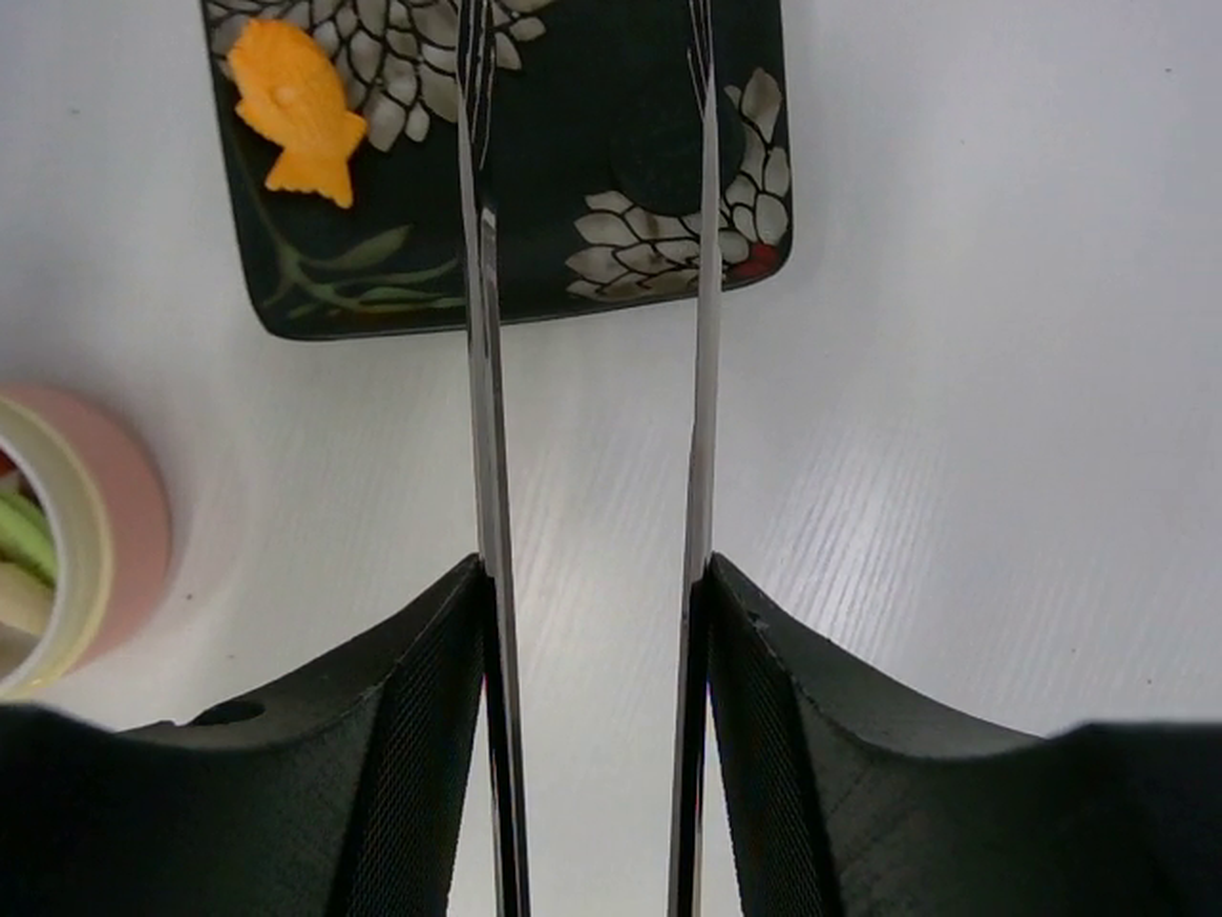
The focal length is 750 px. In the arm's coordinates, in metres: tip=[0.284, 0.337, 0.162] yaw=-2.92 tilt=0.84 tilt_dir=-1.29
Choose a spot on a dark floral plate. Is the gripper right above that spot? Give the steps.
Dark floral plate: pixel (650, 191)
Going straight down, the gripper lands at: (618, 503)
Error right in the picture ≈ 0.011 m
Error up in the picture ≈ 0.111 m
Picture right, in the arm's axes = (cos(yaw), sin(yaw)) = (cos(-2.92), sin(-2.92)) = (-0.976, -0.220)
Picture up, in the arm's axes = (-sin(yaw), cos(yaw)) = (0.220, -0.976)
Move = error right * picture right + error up * picture up = 0.011 * (-0.976, -0.220) + 0.111 * (0.220, -0.976) = (0.014, -0.111) m
New position = tip + move = (0.284, 0.337) + (0.014, -0.111) = (0.298, 0.226) m
Distance to move = sqrt(0.014^2 + (-0.111)^2) = 0.112 m
Lined up (within 0.02 m)? 0.112 >= 0.02, so no
